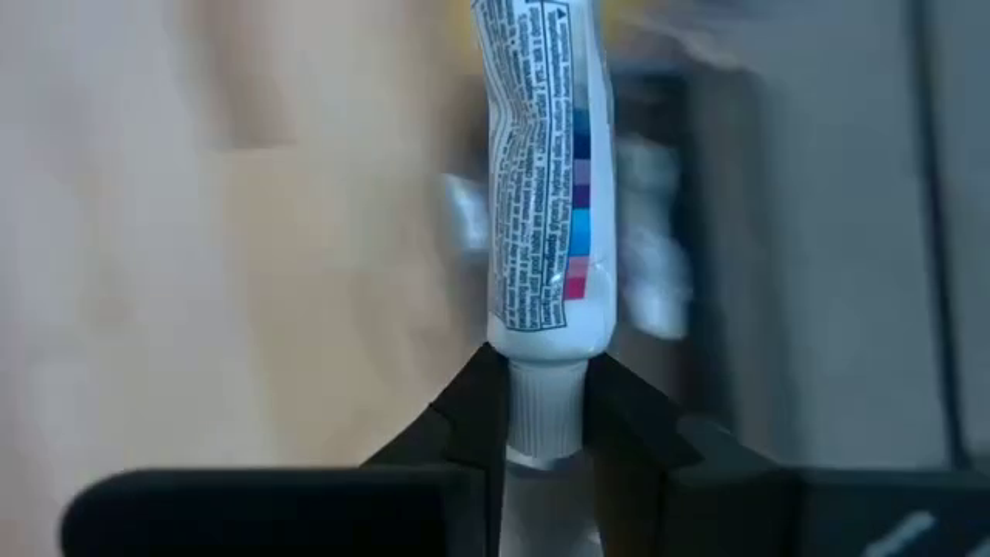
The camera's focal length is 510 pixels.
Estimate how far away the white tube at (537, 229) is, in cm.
8.8
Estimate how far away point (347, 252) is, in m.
0.243
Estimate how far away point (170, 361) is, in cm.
22.9
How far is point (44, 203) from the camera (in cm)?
21.4
